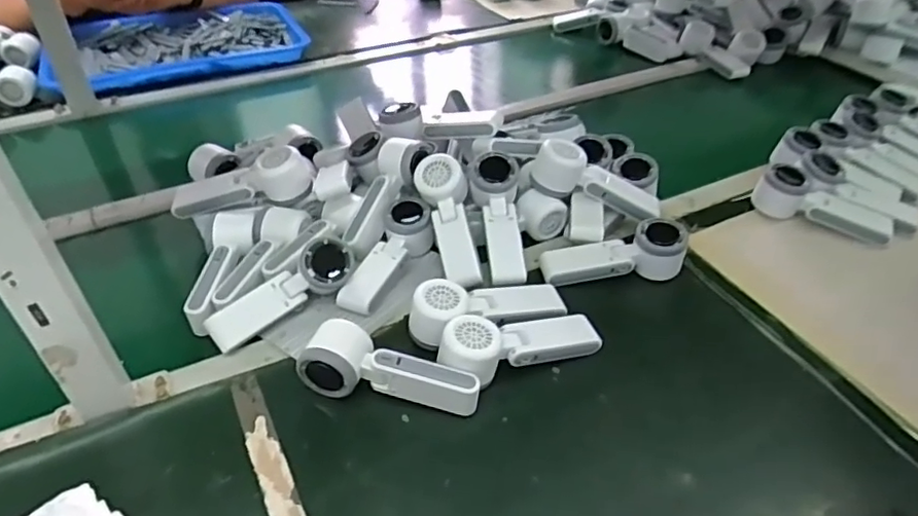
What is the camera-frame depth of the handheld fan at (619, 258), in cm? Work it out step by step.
Opposite edges: (541, 255), (687, 248)
Physical size across the line of sight ≈ 17.0 cm
Apparent size = √((687 − 541)² + (255 − 248)²) = 146 px
Focal length ≈ 610 px
Distance from the camera = focal length × physical size ÷ apparent size = 610 × 17.0 ÷ 146 = 71.0 cm
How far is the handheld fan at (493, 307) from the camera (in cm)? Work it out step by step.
Opposite edges: (408, 328), (555, 288)
Physical size across the line of sight ≈ 15.9 cm
Apparent size = √((555 − 408)² + (328 − 288)²) = 152 px
Distance from the camera = focal length × physical size ÷ apparent size = 610 × 15.9 ÷ 152 = 63.8 cm
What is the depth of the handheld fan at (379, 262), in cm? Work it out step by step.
Opposite edges: (425, 203), (357, 313)
Physical size across the line of sight ≈ 15.0 cm
Apparent size = √((425 − 357)² + (313 − 203)²) = 129 px
Distance from the camera = focal length × physical size ÷ apparent size = 610 × 15.0 ÷ 129 = 70.9 cm
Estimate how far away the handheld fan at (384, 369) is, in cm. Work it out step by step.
Opposite edges: (306, 344), (471, 414)
Physical size across the line of sight ≈ 17.1 cm
Apparent size = √((471 − 306)² + (414 − 344)²) = 179 px
Distance from the camera = focal length × physical size ÷ apparent size = 610 × 17.1 ÷ 179 = 58.3 cm
